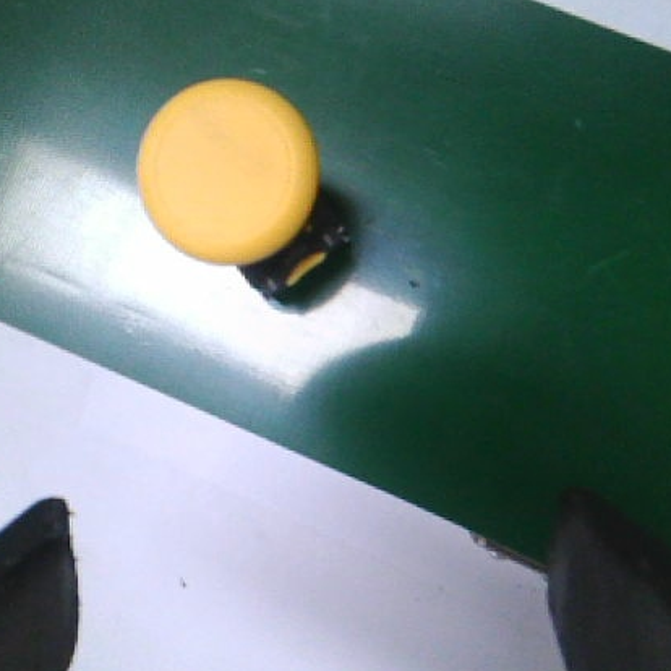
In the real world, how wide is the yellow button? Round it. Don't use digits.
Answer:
Four centimetres
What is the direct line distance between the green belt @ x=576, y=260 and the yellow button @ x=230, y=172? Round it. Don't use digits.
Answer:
Twelve centimetres
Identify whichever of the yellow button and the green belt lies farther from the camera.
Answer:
The green belt
